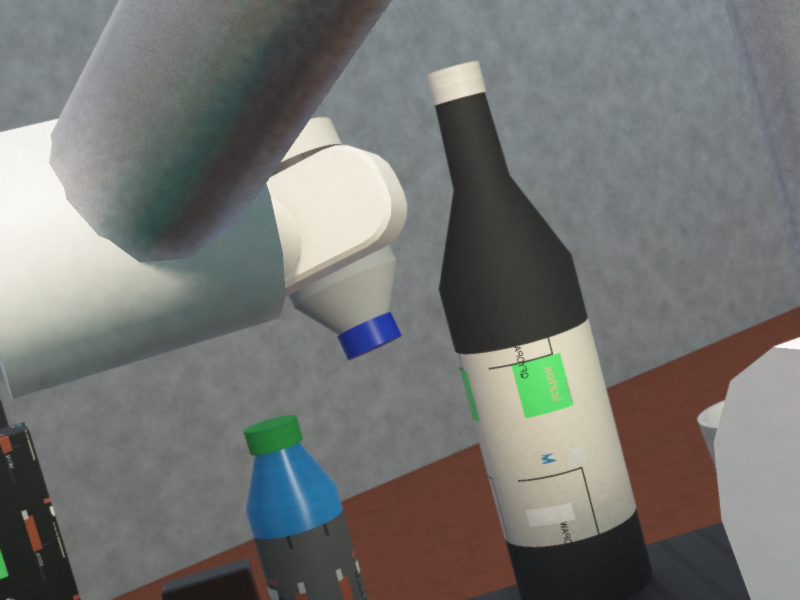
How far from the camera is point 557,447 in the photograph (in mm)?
664

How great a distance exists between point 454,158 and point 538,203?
331.4cm

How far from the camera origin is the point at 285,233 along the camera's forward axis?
512 mm

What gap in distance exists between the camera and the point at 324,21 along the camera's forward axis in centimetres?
31.6

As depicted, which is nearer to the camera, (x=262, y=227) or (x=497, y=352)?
(x=262, y=227)

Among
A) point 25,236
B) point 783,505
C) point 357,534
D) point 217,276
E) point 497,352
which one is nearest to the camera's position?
point 783,505

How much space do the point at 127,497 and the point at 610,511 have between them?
8.843 feet

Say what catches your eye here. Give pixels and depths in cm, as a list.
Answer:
- bottle (531, 371): 66.0 cm

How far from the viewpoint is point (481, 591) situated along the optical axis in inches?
99.29

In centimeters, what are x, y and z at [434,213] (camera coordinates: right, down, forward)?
(10.3, -25.9, 374.9)

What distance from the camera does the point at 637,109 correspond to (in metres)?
4.195

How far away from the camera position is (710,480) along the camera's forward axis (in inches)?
111.60

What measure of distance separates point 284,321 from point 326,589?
9.241 feet

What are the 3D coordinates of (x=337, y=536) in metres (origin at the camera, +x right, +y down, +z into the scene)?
(-0.034, 0.128, 0.677)

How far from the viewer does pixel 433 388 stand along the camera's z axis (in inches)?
146.31

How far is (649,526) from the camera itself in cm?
263.8

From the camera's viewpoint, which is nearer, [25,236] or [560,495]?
[25,236]

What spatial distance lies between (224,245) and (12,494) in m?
0.318
